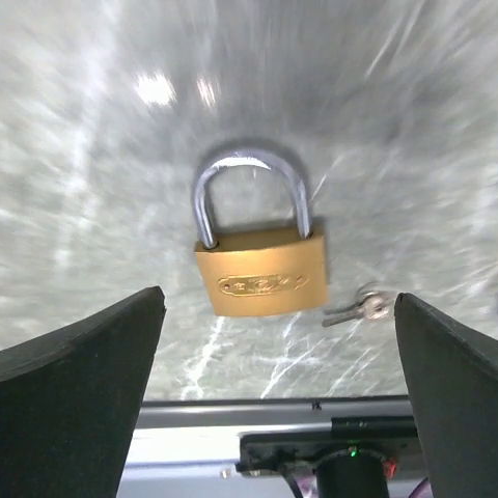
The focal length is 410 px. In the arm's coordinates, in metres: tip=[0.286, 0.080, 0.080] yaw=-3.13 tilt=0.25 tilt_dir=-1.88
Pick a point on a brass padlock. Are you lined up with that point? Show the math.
Brass padlock: at (258, 272)
Going straight down, the gripper lands at: (274, 200)
Offset right in the picture ≈ -0.009 m
Offset up in the picture ≈ -0.034 m
Picture right, in the arm's axes = (cos(yaw), sin(yaw)) = (cos(-3.13), sin(-3.13)) = (-1.000, -0.012)
Picture up, in the arm's axes = (-sin(yaw), cos(yaw)) = (0.012, -1.000)
Move = offset right * picture right + offset up * picture up = -0.009 * (-1.000, -0.012) + (-0.034) * (0.012, -1.000) = (0.009, 0.034) m
Target = tip + move = (0.286, 0.080) + (0.009, 0.034) = (0.295, 0.114) m
Distance to move = sqrt(0.009^2 + 0.034^2) = 0.035 m
Lined up (within 0.02 m)? 0.035 >= 0.02, so no
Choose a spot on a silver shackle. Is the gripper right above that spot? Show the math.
Silver shackle: at (256, 158)
Going straight down, the gripper lands at: (274, 200)
Offset right in the picture ≈ -0.008 m
Offset up in the picture ≈ 0.024 m
Picture right, in the arm's axes = (cos(yaw), sin(yaw)) = (cos(-3.13), sin(-3.13)) = (-1.000, -0.012)
Picture up, in the arm's axes = (-sin(yaw), cos(yaw)) = (0.012, -1.000)
Move = offset right * picture right + offset up * picture up = -0.008 * (-1.000, -0.012) + 0.024 * (0.012, -1.000) = (0.008, -0.024) m
Target = tip + move = (0.286, 0.080) + (0.008, -0.024) = (0.294, 0.056) m
Distance to move = sqrt(0.008^2 + (-0.024)^2) = 0.025 m
Lined up (within 0.02 m)? 0.025 >= 0.02, so no
